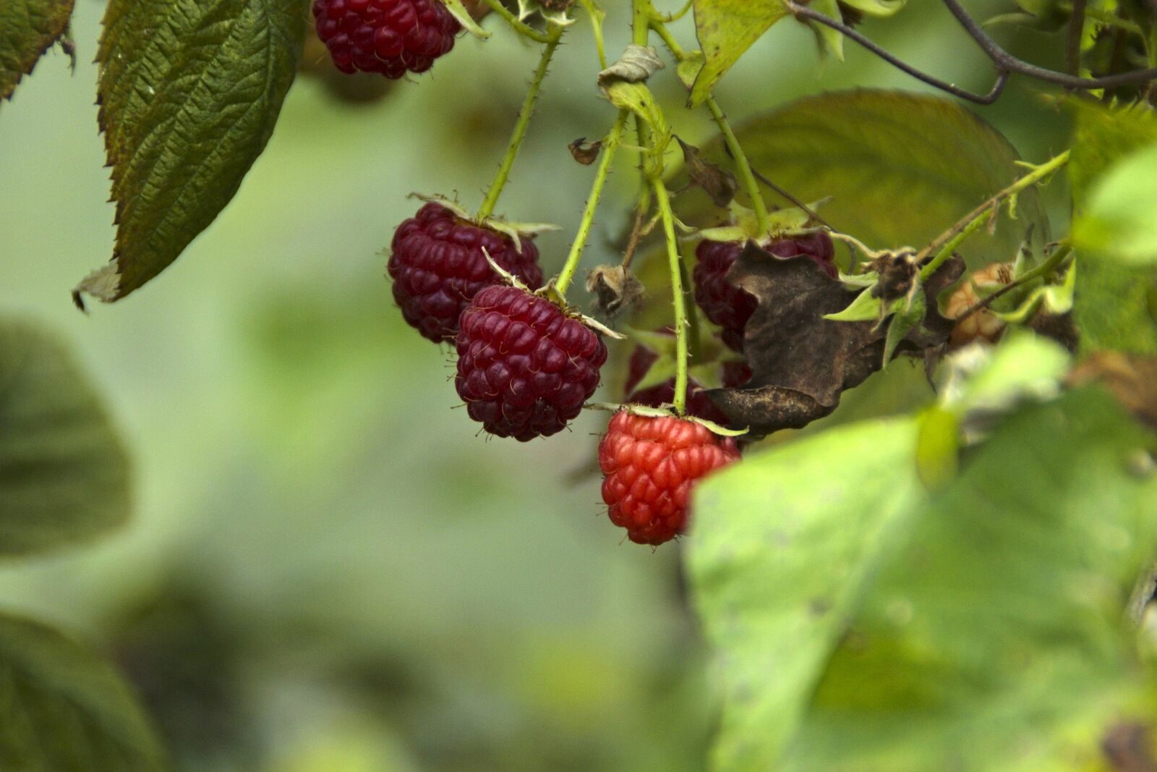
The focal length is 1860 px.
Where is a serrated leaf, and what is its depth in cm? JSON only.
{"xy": [884, 167], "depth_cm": 24.3}
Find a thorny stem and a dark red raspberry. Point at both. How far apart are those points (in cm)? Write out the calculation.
Thorny stem: pixel (677, 297), depth ≈ 21.0 cm
Dark red raspberry: pixel (524, 364), depth ≈ 21.4 cm
Offset in the image plane ≈ 1.9 cm
Depth offset = 21.4 − 21.0 = 0.4 cm
Total distance = √(offset in the image plane² + depth offset²) = √(1.9² + 0.4²) = 1.9 cm
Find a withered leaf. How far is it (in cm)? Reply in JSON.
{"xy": [813, 341], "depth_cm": 20.5}
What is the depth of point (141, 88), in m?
0.210
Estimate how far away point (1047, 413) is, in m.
0.150
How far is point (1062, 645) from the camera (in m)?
0.144
